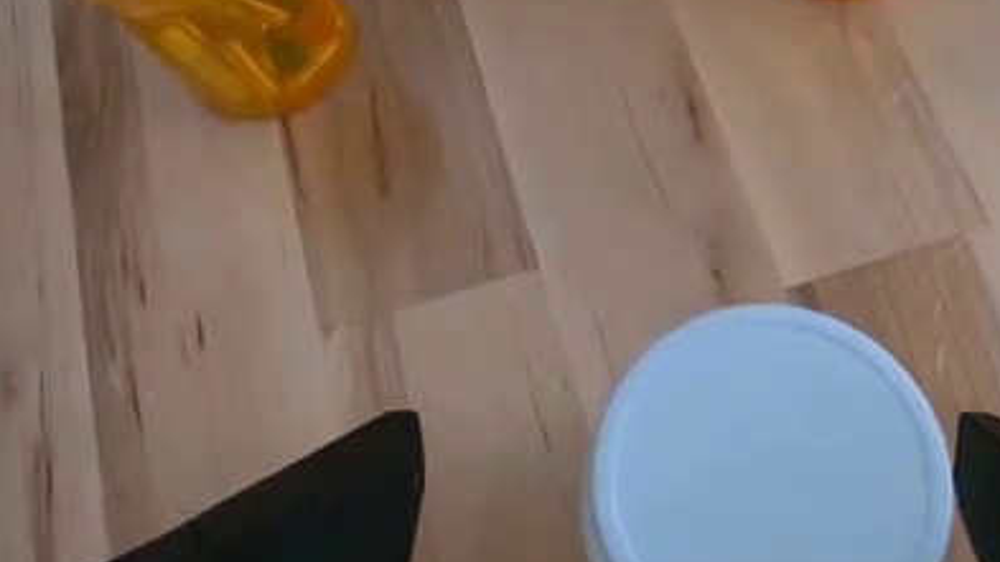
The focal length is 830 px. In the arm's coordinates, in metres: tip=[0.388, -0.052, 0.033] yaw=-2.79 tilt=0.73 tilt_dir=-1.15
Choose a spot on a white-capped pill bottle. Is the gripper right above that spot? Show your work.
White-capped pill bottle: pixel (774, 486)
Where the gripper would land: (702, 442)
Gap right in the picture ≈ 0.006 m
Gap up in the picture ≈ -0.010 m
Picture right, in the arm's axes = (cos(yaw), sin(yaw)) = (cos(-2.79), sin(-2.79)) = (-0.939, -0.344)
Picture up, in the arm's axes = (-sin(yaw), cos(yaw)) = (0.344, -0.939)
Move = gap right × picture right + gap up × picture up = 0.006 × (-0.939, -0.344) + (-0.010) × (0.344, -0.939) = (-0.009, 0.007) m
Goal = tip + move = (0.388, -0.052) + (-0.009, 0.007) = (0.379, -0.045) m
Distance to move = √((-0.009)² + 0.007²) = 0.011 m
Lined up (within 0.02 m)? 0.011 < 0.02, so yes
